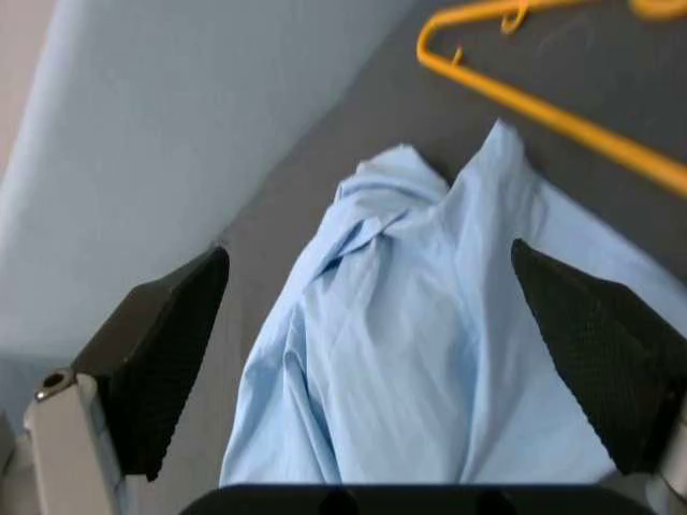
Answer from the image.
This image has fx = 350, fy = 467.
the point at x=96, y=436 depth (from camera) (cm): 6.5
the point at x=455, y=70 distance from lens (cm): 39.7
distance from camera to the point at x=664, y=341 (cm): 7.4
